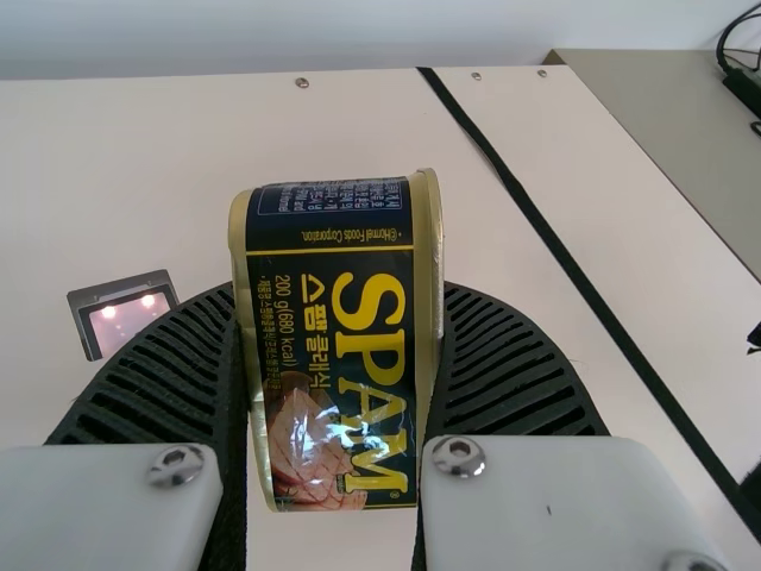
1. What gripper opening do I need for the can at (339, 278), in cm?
around 4.7 centimetres
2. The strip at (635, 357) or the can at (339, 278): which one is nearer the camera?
the can
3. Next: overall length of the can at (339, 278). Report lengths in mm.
around 85 millimetres
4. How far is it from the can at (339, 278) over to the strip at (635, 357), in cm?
around 42.4 centimetres
